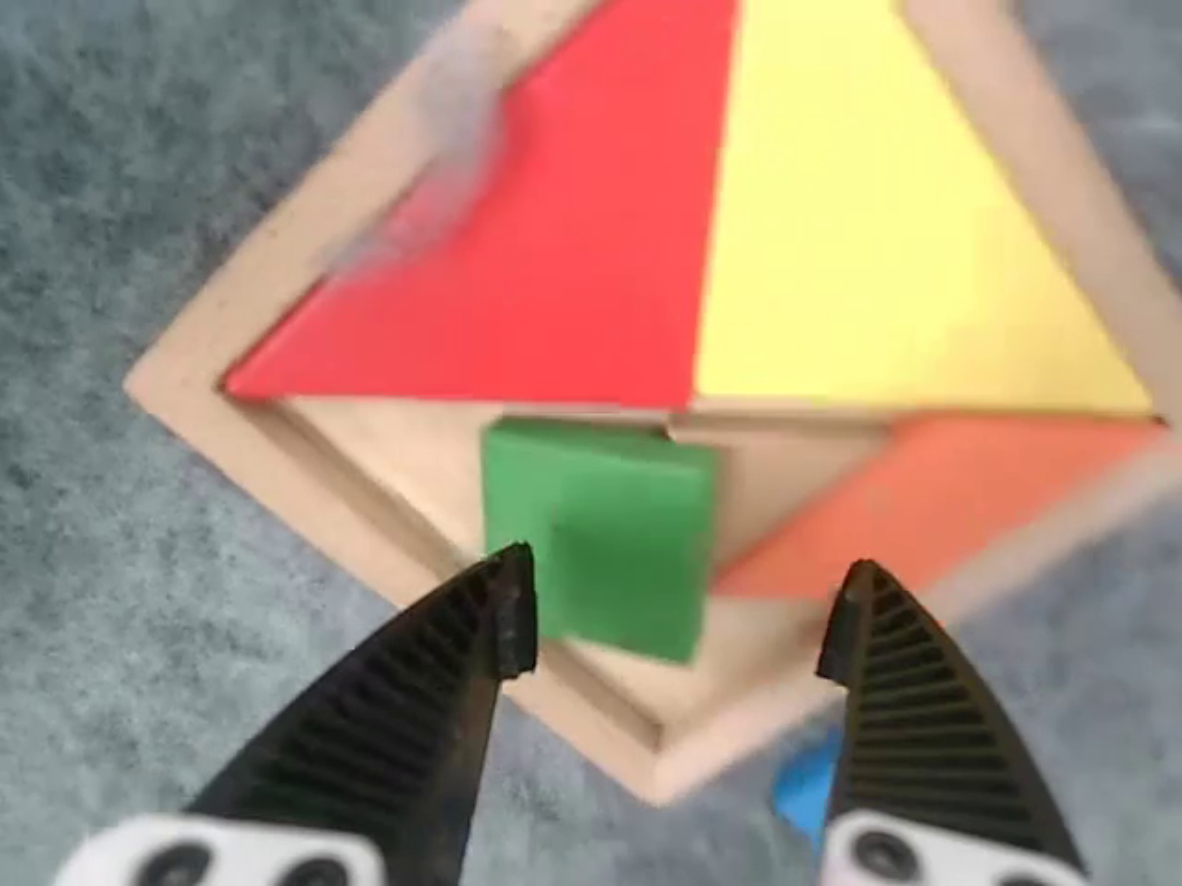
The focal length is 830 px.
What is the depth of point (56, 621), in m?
0.153
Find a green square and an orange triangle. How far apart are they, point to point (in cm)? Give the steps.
Green square: pixel (595, 532), depth ≈ 12.8 cm
Orange triangle: pixel (924, 501), depth ≈ 13.1 cm
Difference in the image plane ≈ 5.2 cm
Depth difference = 13.1 - 12.8 = 0.3 cm
Straight-line distance = sqrt(difference in the image plane^2 + depth difference^2) = sqrt(5.2^2 + 0.3^2) = 5.2 cm
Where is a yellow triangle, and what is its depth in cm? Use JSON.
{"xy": [887, 240], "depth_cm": 11.3}
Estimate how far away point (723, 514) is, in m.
0.132
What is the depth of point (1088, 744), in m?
0.165
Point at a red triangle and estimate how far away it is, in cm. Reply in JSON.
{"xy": [536, 240], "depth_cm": 11.2}
